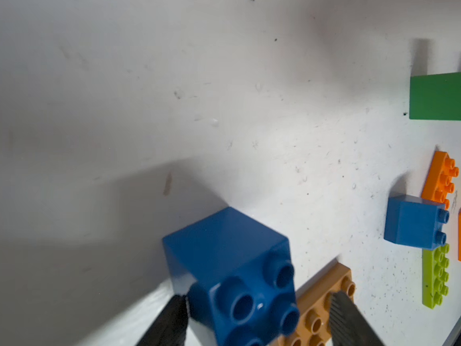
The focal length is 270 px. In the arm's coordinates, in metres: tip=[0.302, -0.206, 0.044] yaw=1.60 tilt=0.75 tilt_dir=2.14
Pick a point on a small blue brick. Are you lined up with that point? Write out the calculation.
Small blue brick: at (227, 249)
Going straight down, the gripper lands at: (256, 304)
Offset right in the image ≈ -0.010 m
Offset up in the image ≈ 0.021 m
Image right, in the arm's axes = (cos(yaw), sin(yaw)) = (cos(1.60), sin(1.60)) = (-0.029, 1.000)
Image up, in the arm's axes = (-sin(yaw), cos(yaw)) = (-1.000, -0.029)
Move = offset right · image right + offset up · image up = -0.010 · (-0.029, 1.000) + 0.021 · (-1.000, -0.029) = (-0.021, -0.011) m
New position = tip + move = (0.302, -0.206) + (-0.021, -0.011) = (0.281, -0.217) m
Distance to move = √((-0.021)² + (-0.011)²) = 0.024 m
Lined up (within 0.02 m)? 0.024 ≥ 0.02, so no
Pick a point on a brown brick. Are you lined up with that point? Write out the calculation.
Brown brick: at (310, 328)
Going straight down, the gripper lands at: (256, 304)
Offset right in the image ≈ 0.052 m
Offset up in the image ≈ -0.045 m
Image right, in the arm's axes = (cos(yaw), sin(yaw)) = (cos(1.60), sin(1.60)) = (-0.029, 1.000)
Image up, in the arm's axes = (-sin(yaw), cos(yaw)) = (-1.000, -0.029)
Move = offset right · image right + offset up · image up = 0.052 · (-0.029, 1.000) + (-0.045) · (-1.000, -0.029) = (0.043, 0.053) m
New position = tip + move = (0.302, -0.206) + (0.043, 0.053) = (0.345, -0.153) m
Distance to move = √(0.043² + 0.053²) = 0.068 m
Lined up (within 0.02 m)? 0.068 ≥ 0.02, so no
